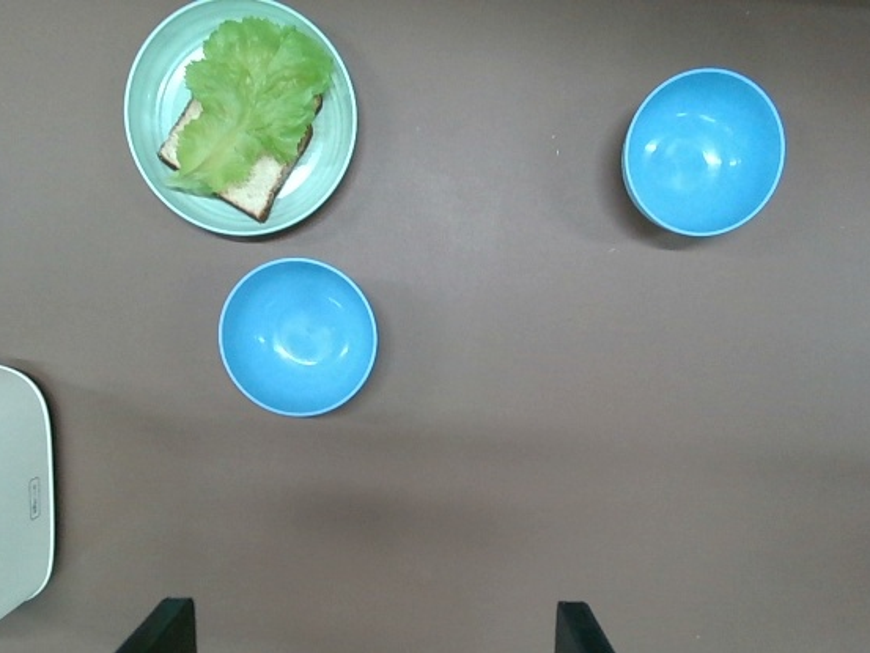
Is the blue bowl seen at (x=704, y=153) more than 6.9 centimeters wide, edge to edge?
Yes.
